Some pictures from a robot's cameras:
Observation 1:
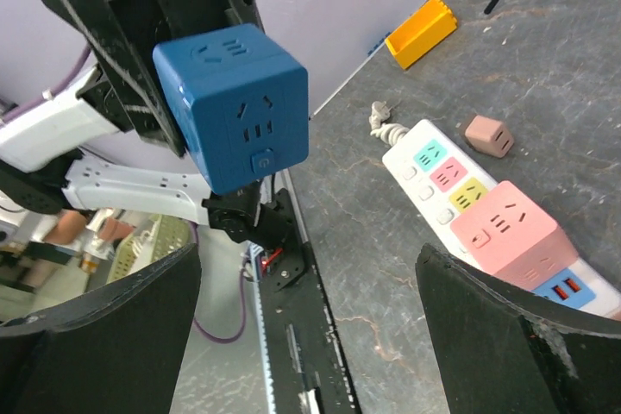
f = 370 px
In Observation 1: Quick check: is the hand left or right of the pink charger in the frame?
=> left
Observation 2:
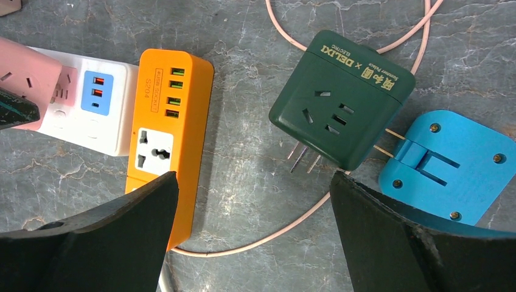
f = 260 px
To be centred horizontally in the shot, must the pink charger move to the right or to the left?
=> right
